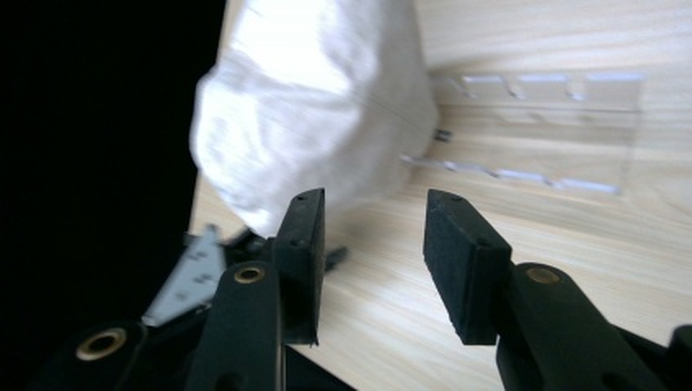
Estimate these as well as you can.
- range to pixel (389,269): 0.370 metres
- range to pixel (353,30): 0.226 metres
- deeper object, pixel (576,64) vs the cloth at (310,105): pixel (576,64)
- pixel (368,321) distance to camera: 0.383 metres
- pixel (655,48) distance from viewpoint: 0.245 metres
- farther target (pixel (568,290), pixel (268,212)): pixel (268,212)
